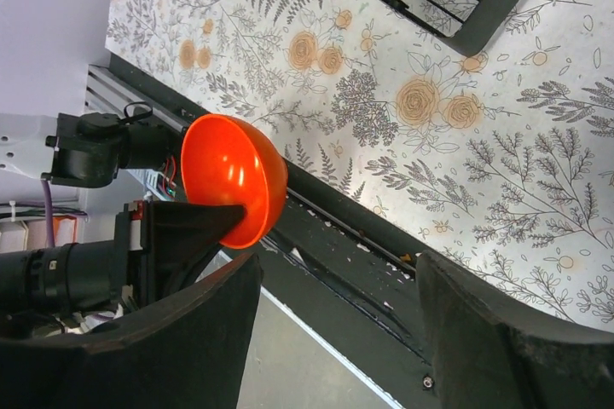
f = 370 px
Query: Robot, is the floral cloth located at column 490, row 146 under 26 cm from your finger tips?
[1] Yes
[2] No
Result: 1
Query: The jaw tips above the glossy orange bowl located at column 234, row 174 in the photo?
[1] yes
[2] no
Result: 2
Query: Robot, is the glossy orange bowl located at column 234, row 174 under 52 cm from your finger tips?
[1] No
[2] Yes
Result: 2
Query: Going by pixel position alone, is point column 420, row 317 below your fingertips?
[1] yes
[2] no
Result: 1
